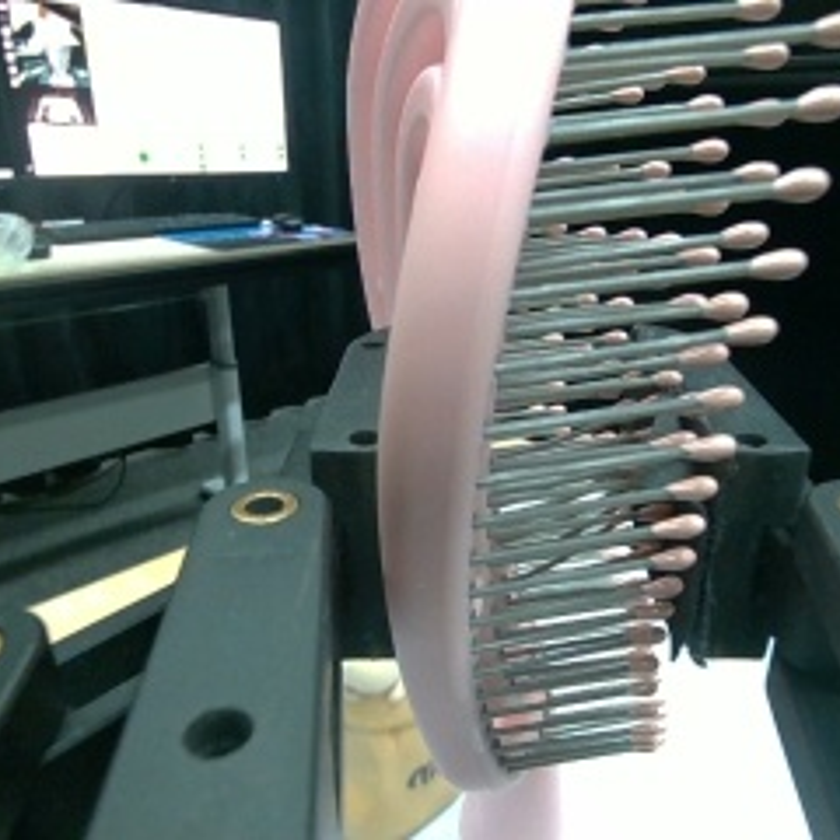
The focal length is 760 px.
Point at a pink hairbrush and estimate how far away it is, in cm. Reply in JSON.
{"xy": [498, 78], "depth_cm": 6.2}
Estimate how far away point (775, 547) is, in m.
0.09
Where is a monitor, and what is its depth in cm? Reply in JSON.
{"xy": [145, 78], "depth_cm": 158.8}
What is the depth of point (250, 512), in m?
0.08
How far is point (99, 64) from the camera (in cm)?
151.8
